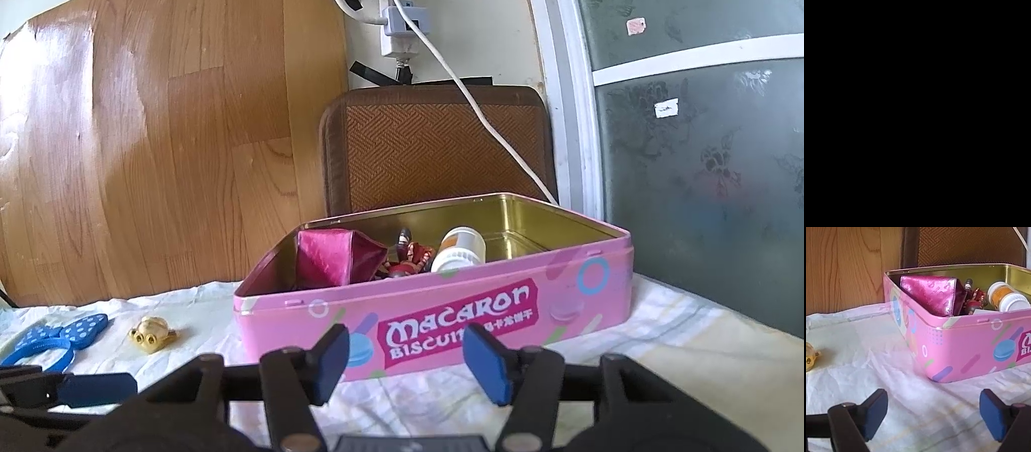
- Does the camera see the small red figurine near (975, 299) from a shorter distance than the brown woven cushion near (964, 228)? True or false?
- True
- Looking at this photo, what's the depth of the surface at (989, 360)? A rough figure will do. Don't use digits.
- Two hundred forty-seven millimetres
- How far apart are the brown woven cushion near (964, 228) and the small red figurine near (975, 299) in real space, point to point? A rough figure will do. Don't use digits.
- One hundred ninety-six millimetres
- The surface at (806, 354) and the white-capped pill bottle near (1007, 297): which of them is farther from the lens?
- The white-capped pill bottle near (1007, 297)
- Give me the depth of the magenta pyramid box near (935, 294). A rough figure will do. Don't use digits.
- Three hundred sixty-six millimetres
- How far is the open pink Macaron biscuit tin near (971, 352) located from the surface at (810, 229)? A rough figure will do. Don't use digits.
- Three hundred sixty-three millimetres
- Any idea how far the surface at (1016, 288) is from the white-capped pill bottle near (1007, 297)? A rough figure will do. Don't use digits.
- Two hundred fourteen millimetres
